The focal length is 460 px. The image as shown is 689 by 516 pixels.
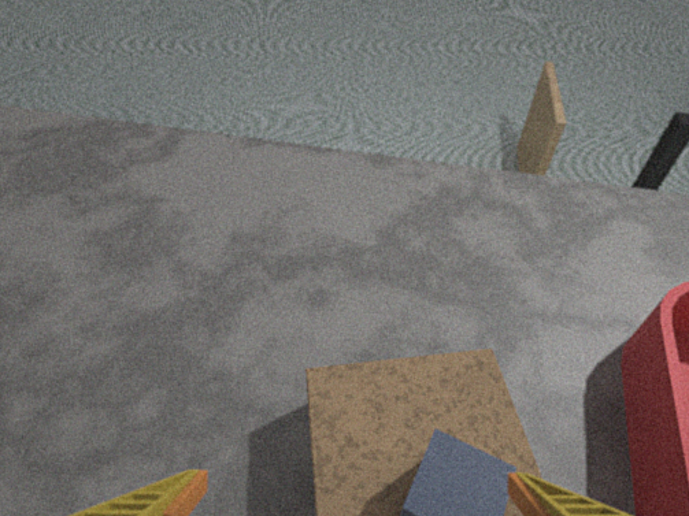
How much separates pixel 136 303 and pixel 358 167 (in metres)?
0.22

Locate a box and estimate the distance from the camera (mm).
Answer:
(389, 444), 209 mm

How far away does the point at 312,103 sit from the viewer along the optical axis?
7.966 feet

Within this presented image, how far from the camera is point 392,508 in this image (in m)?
0.19

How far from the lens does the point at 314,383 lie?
231 millimetres

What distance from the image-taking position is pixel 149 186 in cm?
40.5

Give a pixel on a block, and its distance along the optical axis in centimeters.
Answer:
[456, 501], 16.1 centimeters

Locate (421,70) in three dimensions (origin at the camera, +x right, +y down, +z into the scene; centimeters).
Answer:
(45.0, -109.2, 271.0)

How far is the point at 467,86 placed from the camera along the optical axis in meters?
2.58

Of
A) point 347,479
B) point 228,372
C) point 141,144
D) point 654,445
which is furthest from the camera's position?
point 141,144

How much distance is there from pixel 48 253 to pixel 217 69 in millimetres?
2619

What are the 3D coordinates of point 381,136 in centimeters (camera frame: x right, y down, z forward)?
(17.9, -58.2, 221.8)

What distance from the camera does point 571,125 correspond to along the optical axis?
2.31m

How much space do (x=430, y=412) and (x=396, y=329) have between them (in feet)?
0.28

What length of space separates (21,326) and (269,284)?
160mm

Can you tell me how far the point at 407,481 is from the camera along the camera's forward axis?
19.8 centimetres

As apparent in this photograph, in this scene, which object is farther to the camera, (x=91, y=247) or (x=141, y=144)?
(x=141, y=144)

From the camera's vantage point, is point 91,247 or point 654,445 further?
point 91,247

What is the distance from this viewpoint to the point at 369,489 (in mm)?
195
